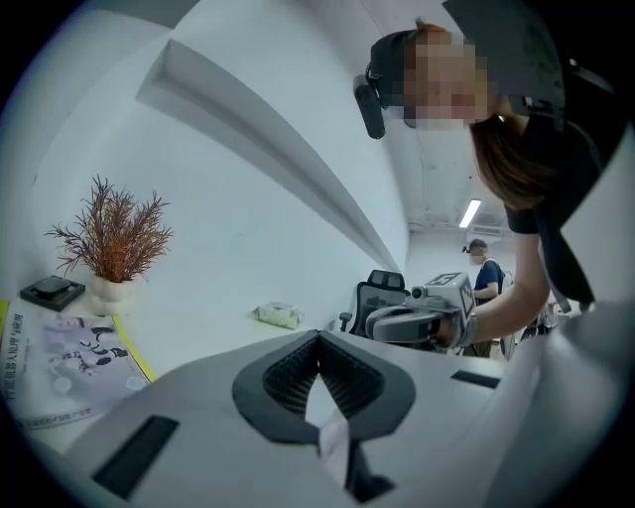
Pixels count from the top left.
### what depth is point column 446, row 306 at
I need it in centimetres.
16.7 centimetres

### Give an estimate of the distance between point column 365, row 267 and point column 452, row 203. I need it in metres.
3.086 metres

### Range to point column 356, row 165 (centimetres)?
96.3 centimetres

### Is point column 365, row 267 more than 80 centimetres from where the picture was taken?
yes

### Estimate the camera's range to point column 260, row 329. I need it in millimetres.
418 millimetres

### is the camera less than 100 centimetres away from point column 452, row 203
no

